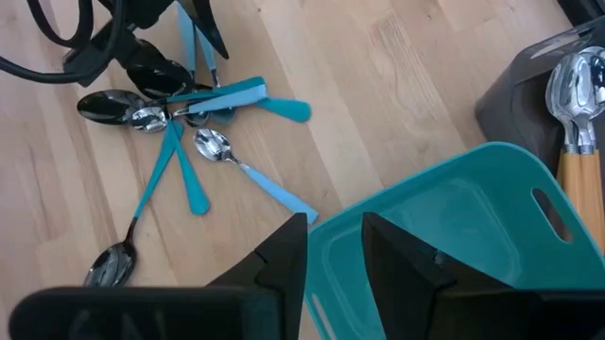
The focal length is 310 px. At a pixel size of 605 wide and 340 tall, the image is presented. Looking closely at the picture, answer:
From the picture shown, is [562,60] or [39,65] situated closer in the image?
[562,60]

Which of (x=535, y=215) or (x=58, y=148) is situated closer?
(x=535, y=215)

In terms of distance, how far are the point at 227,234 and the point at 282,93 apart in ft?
0.532

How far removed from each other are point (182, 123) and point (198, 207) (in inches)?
3.80

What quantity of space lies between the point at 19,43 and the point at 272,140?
0.343 metres

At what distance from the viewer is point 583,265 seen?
230mm

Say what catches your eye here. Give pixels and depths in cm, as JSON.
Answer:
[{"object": "gray bin", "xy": [529, 94], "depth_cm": 31.2}]

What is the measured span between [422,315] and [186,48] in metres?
0.375

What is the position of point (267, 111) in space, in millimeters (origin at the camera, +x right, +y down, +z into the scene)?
(-40, -66, 336)

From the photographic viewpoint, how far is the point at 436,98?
32.3 centimetres

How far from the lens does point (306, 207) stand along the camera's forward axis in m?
0.312

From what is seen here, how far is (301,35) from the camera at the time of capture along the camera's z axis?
13.63 inches

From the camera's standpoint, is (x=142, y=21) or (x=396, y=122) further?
(x=396, y=122)

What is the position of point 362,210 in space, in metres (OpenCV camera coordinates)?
(0.049, 0.032, 0.259)

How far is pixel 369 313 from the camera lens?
293 mm

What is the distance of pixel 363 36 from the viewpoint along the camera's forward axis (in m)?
0.340

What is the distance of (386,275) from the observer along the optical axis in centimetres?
8.3

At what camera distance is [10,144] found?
35.5cm
